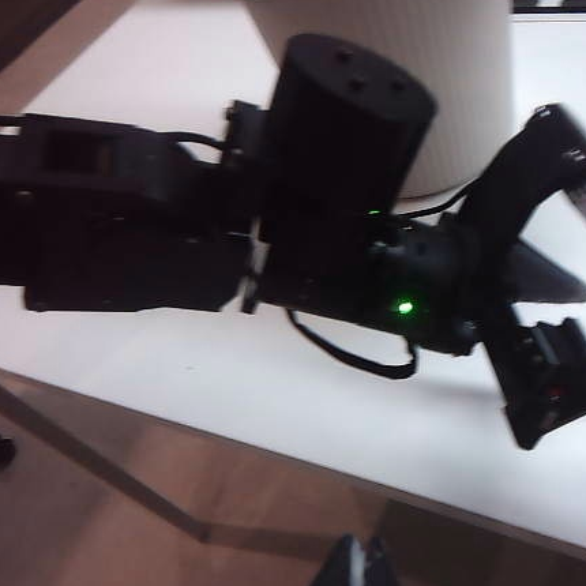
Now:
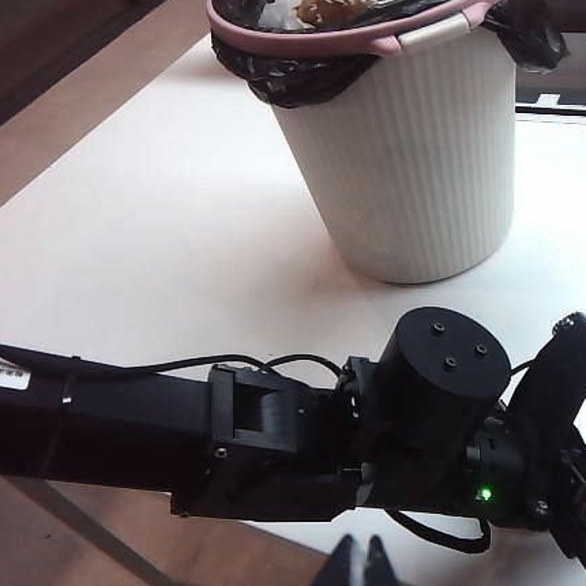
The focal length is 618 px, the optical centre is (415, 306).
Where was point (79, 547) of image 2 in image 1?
[105, 493]
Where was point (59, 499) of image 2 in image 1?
[74, 443]
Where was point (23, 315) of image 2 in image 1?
hidden
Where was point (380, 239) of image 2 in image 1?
hidden
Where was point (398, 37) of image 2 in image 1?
out of view
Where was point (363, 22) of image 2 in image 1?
out of view
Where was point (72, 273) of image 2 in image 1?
hidden
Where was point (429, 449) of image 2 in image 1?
moved
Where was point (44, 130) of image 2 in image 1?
[33, 86]
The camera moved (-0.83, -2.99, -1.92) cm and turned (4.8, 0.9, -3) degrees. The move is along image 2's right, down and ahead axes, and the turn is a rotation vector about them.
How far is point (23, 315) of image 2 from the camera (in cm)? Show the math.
Same point in image 1: hidden, so can't triangulate
Estimated depth ≈ 66.8 cm
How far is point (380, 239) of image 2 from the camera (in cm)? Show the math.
Same point in image 1: hidden, so can't triangulate
Estimated depth ≈ 54.7 cm
